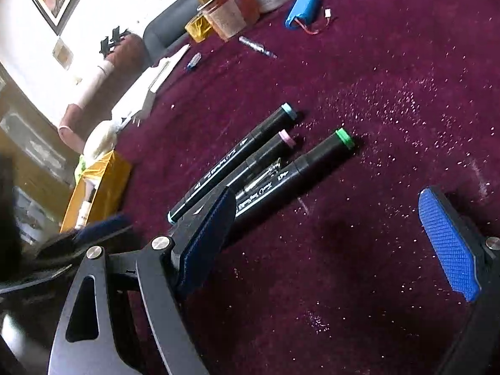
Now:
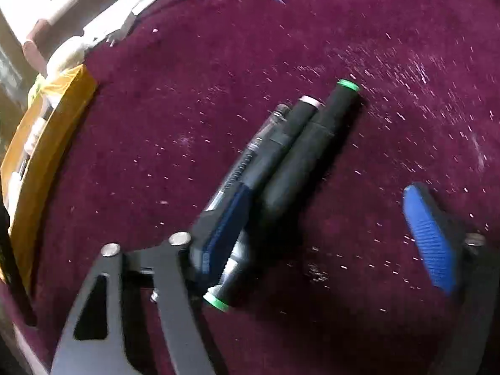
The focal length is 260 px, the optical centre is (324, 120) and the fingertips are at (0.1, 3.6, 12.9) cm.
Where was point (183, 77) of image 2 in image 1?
[200, 150]
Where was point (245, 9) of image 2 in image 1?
[245, 71]
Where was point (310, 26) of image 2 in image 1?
[301, 78]
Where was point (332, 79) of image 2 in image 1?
[325, 133]
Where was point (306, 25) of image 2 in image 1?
[298, 78]
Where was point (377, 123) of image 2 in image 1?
[369, 171]
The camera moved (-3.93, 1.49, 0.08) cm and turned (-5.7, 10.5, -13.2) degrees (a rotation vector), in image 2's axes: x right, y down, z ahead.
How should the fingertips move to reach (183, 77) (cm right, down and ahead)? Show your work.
In image 1: (200, 150)
Lens distortion: too large to triangulate
Depth ≈ 22.3 cm
Right of the camera ≈ -13.7 cm
Down from the camera ≈ -4.2 cm
From the fingertips = (right, down, depth) − fingertips = (-13.7, -4.2, 22.3) − (0.1, 3.6, 12.9) = (-13.8, -7.8, 9.4) cm
Between the fingers? no
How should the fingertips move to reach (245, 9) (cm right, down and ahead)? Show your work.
In image 1: (245, 71)
Lens distortion: too large to triangulate
Depth ≈ 28.2 cm
Right of the camera ≈ -9.4 cm
Down from the camera ≈ -13.2 cm
From the fingertips = (right, down, depth) − fingertips = (-9.4, -13.2, 28.2) − (0.1, 3.6, 12.9) = (-9.5, -16.8, 15.3) cm
Between the fingers? no
